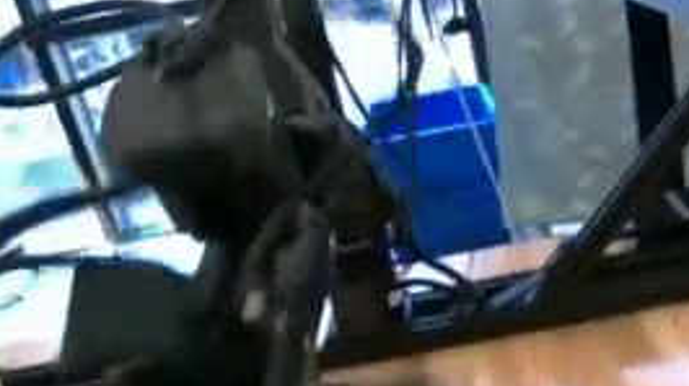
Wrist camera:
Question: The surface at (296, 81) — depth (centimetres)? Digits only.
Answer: 43.1

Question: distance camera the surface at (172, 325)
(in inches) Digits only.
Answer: 11.8

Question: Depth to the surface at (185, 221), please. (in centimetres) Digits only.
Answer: 34.3

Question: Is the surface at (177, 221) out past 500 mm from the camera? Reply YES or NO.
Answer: NO

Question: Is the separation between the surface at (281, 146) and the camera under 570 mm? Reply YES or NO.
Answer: YES

